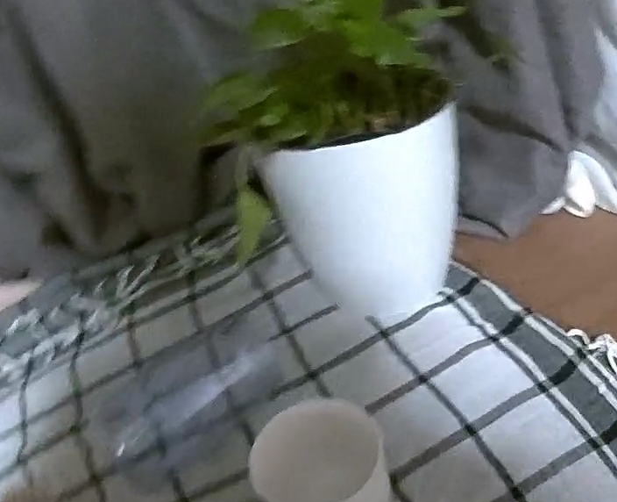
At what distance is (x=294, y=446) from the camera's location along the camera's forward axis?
0.265m

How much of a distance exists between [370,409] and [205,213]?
26.8cm

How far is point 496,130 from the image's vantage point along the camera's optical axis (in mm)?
448

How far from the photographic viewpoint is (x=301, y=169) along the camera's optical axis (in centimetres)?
33.4

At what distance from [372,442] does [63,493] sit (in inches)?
9.99

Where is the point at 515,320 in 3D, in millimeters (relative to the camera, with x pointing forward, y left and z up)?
(372, -151, -46)

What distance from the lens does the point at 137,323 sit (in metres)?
0.488

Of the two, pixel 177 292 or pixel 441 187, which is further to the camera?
pixel 177 292

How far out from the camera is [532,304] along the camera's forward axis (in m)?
0.396

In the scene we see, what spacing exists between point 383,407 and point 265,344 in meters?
0.119

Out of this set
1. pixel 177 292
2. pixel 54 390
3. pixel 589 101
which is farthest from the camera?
pixel 177 292

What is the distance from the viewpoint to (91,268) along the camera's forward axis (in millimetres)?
507

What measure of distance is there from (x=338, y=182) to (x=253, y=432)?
17.7 cm

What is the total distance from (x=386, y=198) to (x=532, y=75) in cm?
16.4

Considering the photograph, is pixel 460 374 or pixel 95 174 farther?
pixel 95 174

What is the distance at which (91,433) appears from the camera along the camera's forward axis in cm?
39.0

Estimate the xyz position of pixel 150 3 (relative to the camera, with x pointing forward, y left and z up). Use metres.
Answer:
(0.398, 0.127, 0.209)

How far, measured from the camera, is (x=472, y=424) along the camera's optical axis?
317 mm

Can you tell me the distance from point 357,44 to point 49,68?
10.66 inches

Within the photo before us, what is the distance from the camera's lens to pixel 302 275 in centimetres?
48.4

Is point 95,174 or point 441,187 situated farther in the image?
point 95,174

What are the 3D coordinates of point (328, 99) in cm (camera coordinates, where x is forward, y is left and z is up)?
(35.5, -1.2, 10.3)

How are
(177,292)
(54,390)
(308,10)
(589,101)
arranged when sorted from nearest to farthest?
(308,10), (589,101), (54,390), (177,292)
